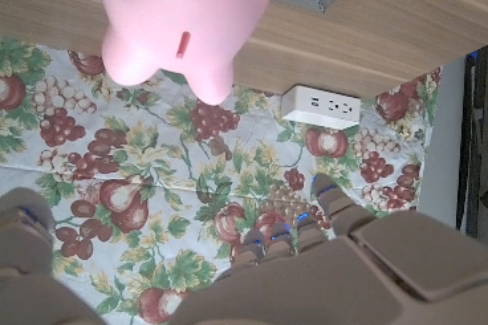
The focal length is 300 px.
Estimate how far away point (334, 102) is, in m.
0.551
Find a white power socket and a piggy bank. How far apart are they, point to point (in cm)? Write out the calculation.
White power socket: at (336, 105), depth ≈ 55.5 cm
Piggy bank: at (186, 0), depth ≈ 16.7 cm
Difference across the image ≈ 19.4 cm
Depth difference = 55.5 − 16.7 = 38.8 cm
Straight-line distance = √(difference across the image² + depth difference²) = √(19.4² + 38.8²) = 43.4 cm
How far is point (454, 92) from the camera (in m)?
1.663
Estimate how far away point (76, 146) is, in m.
0.487
